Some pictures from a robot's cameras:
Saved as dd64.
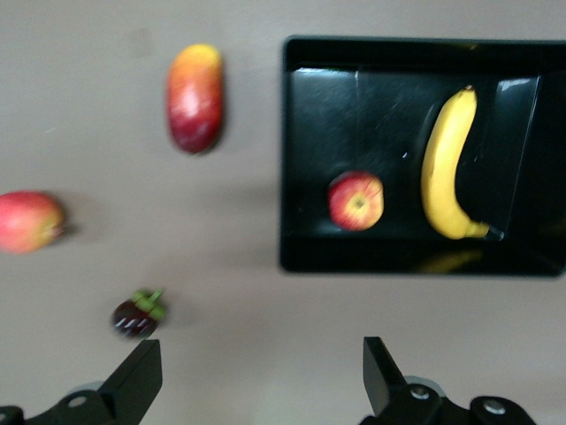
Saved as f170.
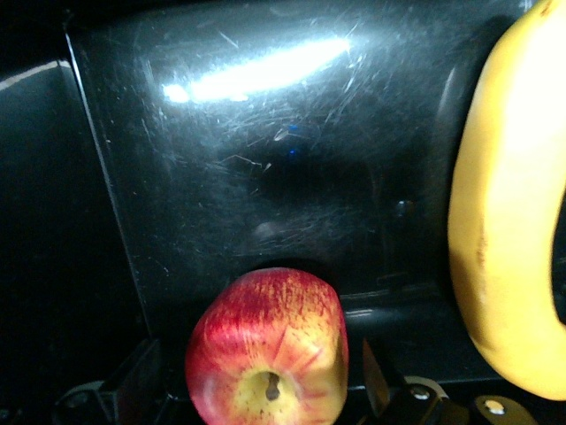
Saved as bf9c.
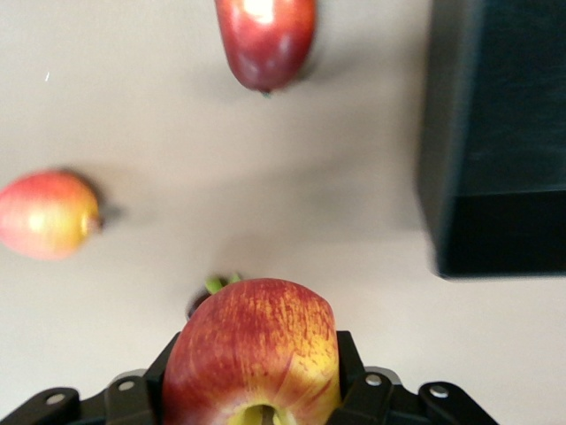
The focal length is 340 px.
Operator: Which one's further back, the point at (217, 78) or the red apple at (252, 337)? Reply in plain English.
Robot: It would be the point at (217, 78).
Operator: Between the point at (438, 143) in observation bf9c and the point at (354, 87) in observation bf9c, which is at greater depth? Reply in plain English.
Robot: The point at (354, 87) in observation bf9c is farther.
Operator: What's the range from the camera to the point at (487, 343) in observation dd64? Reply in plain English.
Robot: 0.519 m.
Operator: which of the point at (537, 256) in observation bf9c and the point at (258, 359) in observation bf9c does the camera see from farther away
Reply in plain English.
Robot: The point at (537, 256) in observation bf9c is more distant.
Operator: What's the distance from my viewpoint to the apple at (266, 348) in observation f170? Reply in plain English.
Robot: The camera is 0.127 m from the apple at (266, 348) in observation f170.
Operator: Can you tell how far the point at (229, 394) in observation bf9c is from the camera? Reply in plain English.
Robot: Approximately 0.107 m.
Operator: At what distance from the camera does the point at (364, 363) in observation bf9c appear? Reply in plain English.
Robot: That's 0.453 m.
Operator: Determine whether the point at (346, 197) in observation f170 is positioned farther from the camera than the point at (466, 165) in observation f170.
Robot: Yep
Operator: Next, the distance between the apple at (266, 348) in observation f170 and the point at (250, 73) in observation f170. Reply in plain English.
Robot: I'd say 0.119 m.
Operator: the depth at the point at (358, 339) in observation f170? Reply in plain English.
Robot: 0.195 m from the camera.
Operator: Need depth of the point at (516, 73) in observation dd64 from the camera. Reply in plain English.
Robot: 0.411 m, roughly.
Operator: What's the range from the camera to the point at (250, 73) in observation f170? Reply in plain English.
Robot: Its depth is about 0.158 m.
